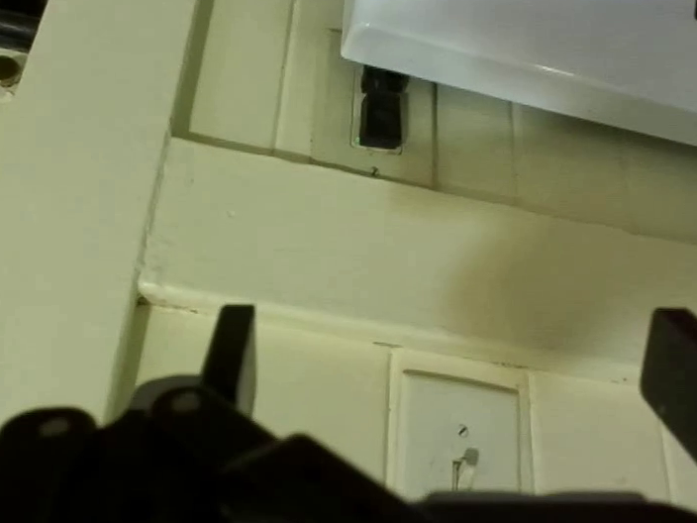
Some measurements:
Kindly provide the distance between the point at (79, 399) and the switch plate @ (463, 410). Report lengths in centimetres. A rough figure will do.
Straight line: 20 cm.

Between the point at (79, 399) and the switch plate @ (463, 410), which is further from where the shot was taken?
The switch plate @ (463, 410) is further.

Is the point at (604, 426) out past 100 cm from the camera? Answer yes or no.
No.

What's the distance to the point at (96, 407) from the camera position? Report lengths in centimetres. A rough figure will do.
The depth is 34 cm.

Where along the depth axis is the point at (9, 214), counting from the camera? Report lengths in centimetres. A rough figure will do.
It's 37 cm away.

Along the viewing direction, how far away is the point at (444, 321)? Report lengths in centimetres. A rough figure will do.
About 41 cm.

